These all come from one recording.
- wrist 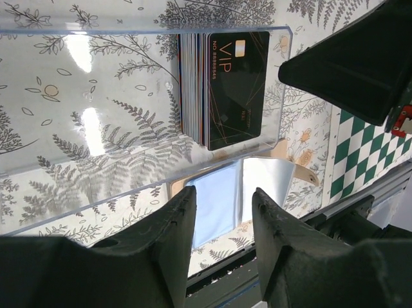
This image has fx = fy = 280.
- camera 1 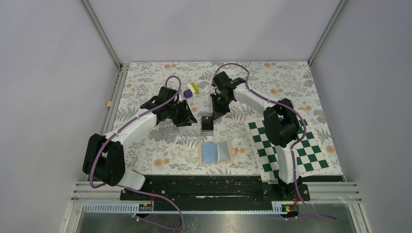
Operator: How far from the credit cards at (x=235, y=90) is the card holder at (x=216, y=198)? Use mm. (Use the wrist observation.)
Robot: 141 millimeters
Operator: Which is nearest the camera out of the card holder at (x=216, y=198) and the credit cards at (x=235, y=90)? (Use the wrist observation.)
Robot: the credit cards
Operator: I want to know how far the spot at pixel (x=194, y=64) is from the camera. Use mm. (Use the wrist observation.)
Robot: 198 millimeters
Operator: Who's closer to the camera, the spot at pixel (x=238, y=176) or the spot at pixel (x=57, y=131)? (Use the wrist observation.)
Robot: the spot at pixel (x=57, y=131)
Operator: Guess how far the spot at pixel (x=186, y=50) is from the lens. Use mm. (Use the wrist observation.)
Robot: 206 millimeters
